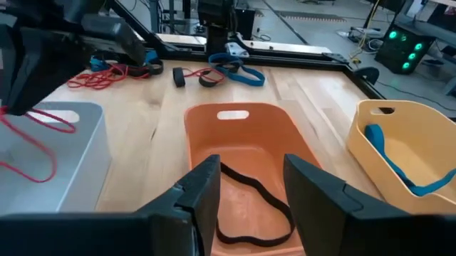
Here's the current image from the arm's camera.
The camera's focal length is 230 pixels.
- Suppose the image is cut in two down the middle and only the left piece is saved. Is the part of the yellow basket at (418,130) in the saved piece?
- no
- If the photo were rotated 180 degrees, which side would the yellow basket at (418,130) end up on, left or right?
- left
